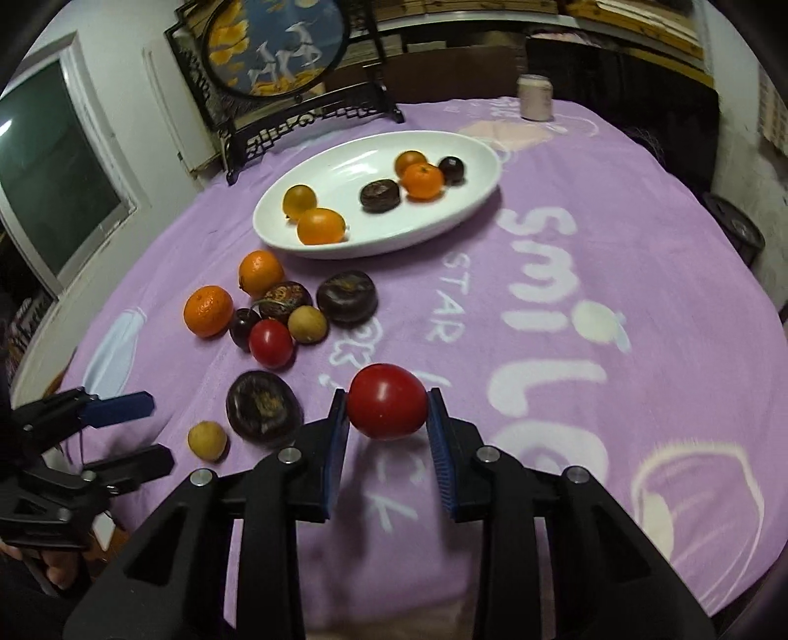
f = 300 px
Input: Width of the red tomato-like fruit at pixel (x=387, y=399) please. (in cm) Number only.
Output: 3
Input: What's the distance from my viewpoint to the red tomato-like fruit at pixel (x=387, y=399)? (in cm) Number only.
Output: 11
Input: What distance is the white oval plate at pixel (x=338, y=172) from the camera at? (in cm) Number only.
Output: 36
